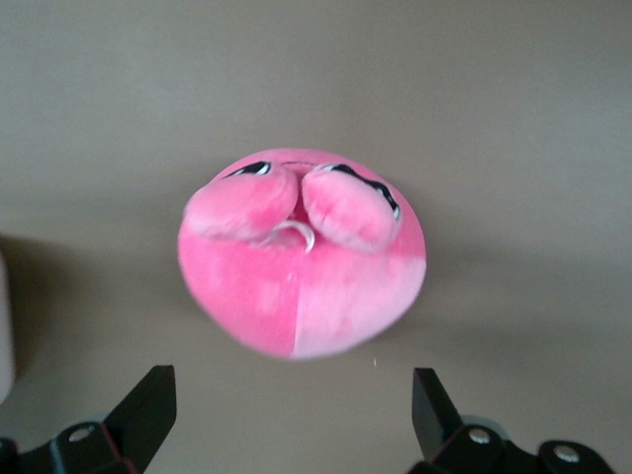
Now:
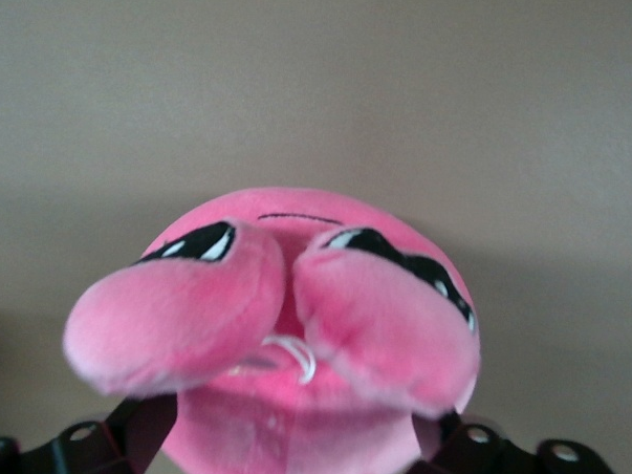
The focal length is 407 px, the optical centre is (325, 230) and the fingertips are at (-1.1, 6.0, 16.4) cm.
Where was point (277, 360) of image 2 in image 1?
[292, 240]
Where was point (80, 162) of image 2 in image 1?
[139, 136]
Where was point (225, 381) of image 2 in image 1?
[263, 255]
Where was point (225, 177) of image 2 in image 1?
[248, 147]
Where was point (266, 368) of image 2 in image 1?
[286, 246]
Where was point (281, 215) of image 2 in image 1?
[292, 163]
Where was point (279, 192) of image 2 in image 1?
[290, 151]
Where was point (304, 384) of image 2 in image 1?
[308, 252]
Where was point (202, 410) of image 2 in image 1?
[248, 276]
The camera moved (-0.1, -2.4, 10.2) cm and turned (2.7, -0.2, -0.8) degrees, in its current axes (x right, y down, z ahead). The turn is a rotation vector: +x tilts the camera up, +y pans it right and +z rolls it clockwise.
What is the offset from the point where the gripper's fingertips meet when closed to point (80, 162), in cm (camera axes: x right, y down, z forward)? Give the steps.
In image 1: (139, 136)
Lens distortion: small
Without the rotation = (139, 136) rotated by (-2.7, 0.2, 0.8) degrees = (144, 154)
Shift in x = 144 − 80 = 64 px
Pixels from centre = 144 − 325 = -181 px
Depth = (focal length × move right − pixels from centre × move ahead) / shift = (407 × (-0.1) − (-181) × 10.2) / 64 = (-40.7 − (-1846.2)) / 64 = 1805.5 / 64 = 28.2 cm
Right of the camera ≈ -17.2 cm
Down from the camera ≈ -4.8 cm
From the fingertips = (right, down, depth) − fingertips = (-17.2, -4.8, 28.2) − (-1.1, 6.0, 16.4) = (-16.1, -10.8, 11.8) cm
If I closed now, would that point be between the fingertips? no
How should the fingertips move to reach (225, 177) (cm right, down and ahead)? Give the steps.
In image 1: (248, 147)
Lens distortion: small
Without the rotation = (248, 147) rotated by (-2.7, 0.2, 0.8) degrees = (251, 166)
Shift in x = 251 − 225 = 26 px
Pixels from centre = 251 − 325 = -74 px
Depth = (focal length × move right − pixels from centre × move ahead) / shift = (407 × (-0.1) − (-74) × 10.2) / 26 = (-40.7 − (-754.8)) / 26 = 714.1 / 26 = 27.5 cm
Right of the camera = (x − centre x) × depth / focal length = (225 − 325) × 27.5 / 407 = -6.8 cm
Down from the camera = (y − centre y) × depth / focal length = (177 − 230) × 27.5 / 407 = -3.6 cm
From the fingertips = (right, down, depth) − fingertips = (-6.8, -3.6, 27.5) − (-1.1, 6.0, 16.4) = (-5.7, -9.6, 11.1) cm
If I closed now, would that point be between the fingertips? no
